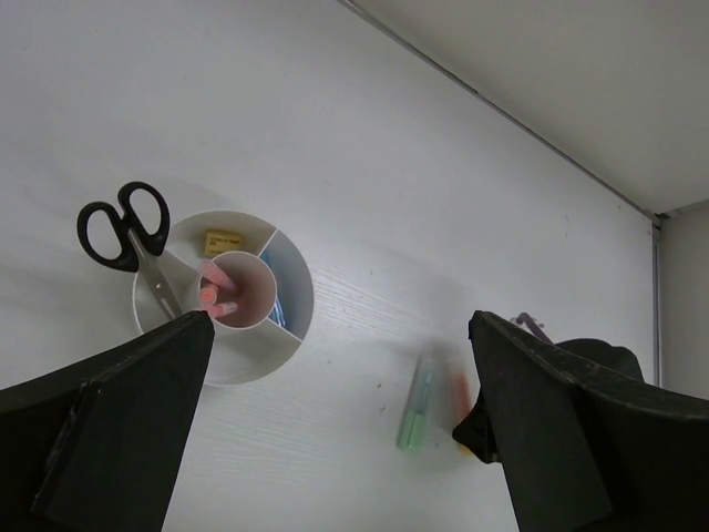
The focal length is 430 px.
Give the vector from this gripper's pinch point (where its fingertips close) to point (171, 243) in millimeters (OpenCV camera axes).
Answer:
(-160, -42, 236)

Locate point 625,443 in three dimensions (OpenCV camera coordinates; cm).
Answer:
(4.1, 2.6, 6.5)

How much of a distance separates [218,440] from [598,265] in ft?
2.29

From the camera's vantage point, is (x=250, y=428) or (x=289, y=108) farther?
(x=289, y=108)

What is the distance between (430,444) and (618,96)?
0.60 metres

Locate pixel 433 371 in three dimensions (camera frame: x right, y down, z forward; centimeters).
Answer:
(9.7, 12.7, 55.3)

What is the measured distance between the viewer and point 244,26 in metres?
0.53

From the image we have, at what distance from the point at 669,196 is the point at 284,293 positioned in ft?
2.78

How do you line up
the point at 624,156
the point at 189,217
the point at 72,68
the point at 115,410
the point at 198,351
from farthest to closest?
the point at 624,156
the point at 72,68
the point at 189,217
the point at 198,351
the point at 115,410

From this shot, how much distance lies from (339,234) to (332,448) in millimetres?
244

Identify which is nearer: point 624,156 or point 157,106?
point 157,106

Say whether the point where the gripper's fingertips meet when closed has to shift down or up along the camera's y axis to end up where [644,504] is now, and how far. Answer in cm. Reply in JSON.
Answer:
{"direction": "down", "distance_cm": 1.9}

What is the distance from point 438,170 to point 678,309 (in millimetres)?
618

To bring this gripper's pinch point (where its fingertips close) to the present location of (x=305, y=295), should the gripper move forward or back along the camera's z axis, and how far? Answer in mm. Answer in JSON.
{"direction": "forward", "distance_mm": 247}

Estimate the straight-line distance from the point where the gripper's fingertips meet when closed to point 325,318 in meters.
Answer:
0.35

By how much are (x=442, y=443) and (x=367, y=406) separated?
0.12 metres

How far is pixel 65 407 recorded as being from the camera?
0.251 ft

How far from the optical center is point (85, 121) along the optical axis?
0.42 m

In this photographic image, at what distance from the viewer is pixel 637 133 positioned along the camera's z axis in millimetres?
735

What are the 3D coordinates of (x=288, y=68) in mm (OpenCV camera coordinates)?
(-87, -258, 545)

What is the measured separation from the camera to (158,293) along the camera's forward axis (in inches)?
13.55

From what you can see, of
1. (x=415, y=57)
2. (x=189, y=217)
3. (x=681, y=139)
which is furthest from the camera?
(x=681, y=139)

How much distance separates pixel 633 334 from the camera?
783mm

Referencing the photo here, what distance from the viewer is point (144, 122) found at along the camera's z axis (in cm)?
44.4

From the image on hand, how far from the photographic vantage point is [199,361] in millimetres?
140

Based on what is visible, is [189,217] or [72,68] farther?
[72,68]

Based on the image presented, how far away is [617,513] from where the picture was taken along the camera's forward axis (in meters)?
0.07
